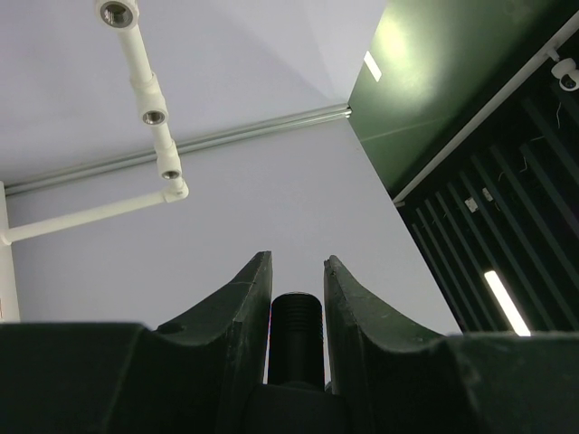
**Question:** How far off is the spot at pixel (377,14) from whoever took this picture?
(A) 3.8 feet (B) 2.6 feet
**Answer:** B

**Question:** The spot at pixel (486,35) is how far from the camera?
(A) 1.6 feet (B) 4.3 feet (C) 2.6 feet
**Answer:** B

**Question:** Give me the range from the camera to the spot at pixel (535,117).
(A) 5.0 feet (B) 2.4 feet
**Answer:** A

**Question:** Find the depth of the spot at pixel (267,120).
(A) 3.3 feet (B) 2.4 feet (C) 1.2 feet (D) 1.7 feet
**Answer:** A

**Question:** Distance of the spot at pixel (508,67) from the lens?
(A) 5.1 feet (B) 2.9 feet
**Answer:** A

**Question:** From this vantage point, how far off is the spot at pixel (536,184)?
(A) 10.7 feet (B) 5.6 feet
**Answer:** B

